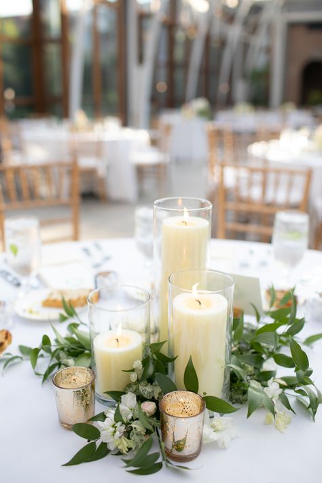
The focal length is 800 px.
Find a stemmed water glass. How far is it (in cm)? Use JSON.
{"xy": [23, 247], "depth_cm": 158.5}
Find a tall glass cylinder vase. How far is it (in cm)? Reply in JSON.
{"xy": [178, 246], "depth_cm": 125.7}
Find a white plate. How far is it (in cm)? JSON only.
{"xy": [37, 307], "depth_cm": 150.3}
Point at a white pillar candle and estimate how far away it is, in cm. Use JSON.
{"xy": [181, 253], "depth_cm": 125.9}
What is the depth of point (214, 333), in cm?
114.5
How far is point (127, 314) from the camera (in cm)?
119.3
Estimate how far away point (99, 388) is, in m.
1.191
